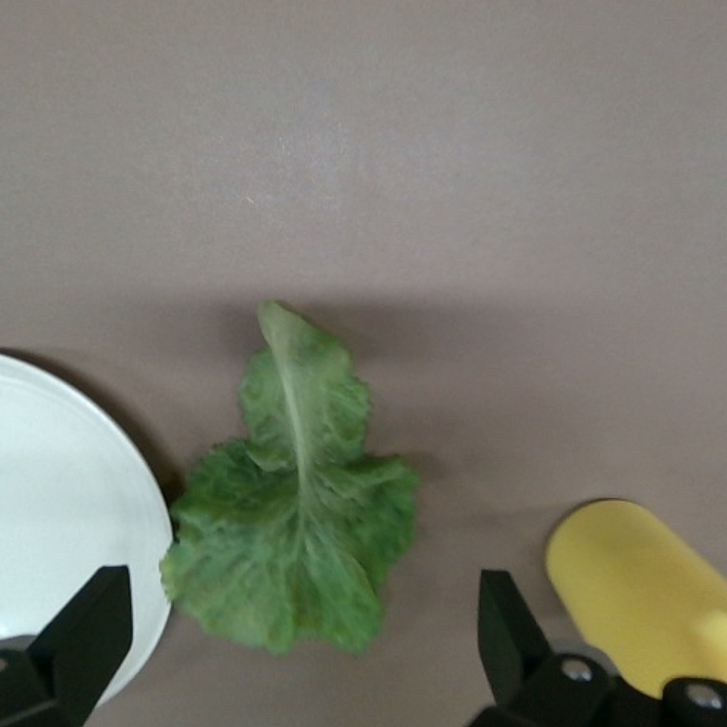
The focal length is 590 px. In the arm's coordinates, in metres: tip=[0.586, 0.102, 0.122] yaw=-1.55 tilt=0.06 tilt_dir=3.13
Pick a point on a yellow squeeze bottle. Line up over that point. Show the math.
Yellow squeeze bottle: at (683, 596)
Where the gripper would land: (325, 451)
Offset right in the picture ≈ 0.135 m
Offset up in the picture ≈ -0.037 m
Picture right, in the arm's axes = (cos(yaw), sin(yaw)) = (cos(-1.55), sin(-1.55)) = (0.021, -1.000)
Picture up, in the arm's axes = (-sin(yaw), cos(yaw)) = (1.000, 0.021)
Move = offset right · picture right + offset up · picture up = 0.135 · (0.021, -1.000) + (-0.037) · (1.000, 0.021) = (-0.034, -0.136) m
Goal = tip + move = (0.586, 0.102) + (-0.034, -0.136) = (0.552, -0.034) m
Distance to move = √((-0.034)² + (-0.136)²) = 0.140 m
Lined up before moving (within 0.02 m)? 0.140 ≥ 0.02, so no
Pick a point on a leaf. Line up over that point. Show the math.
Leaf: at (294, 504)
Where the gripper would land: (325, 451)
Offset right in the picture ≈ -0.016 m
Offset up in the picture ≈ -0.025 m
Picture right, in the arm's axes = (cos(yaw), sin(yaw)) = (cos(-1.55), sin(-1.55)) = (0.021, -1.000)
Picture up, in the arm's axes = (-sin(yaw), cos(yaw)) = (1.000, 0.021)
Move = offset right · picture right + offset up · picture up = -0.016 · (0.021, -1.000) + (-0.025) · (1.000, 0.021) = (-0.025, 0.015) m
Goal = tip + move = (0.586, 0.102) + (-0.025, 0.015) = (0.561, 0.117) m
Distance to move = √((-0.025)² + 0.015²) = 0.029 m
Lined up before moving (within 0.02 m)? 0.029 ≥ 0.02, so no
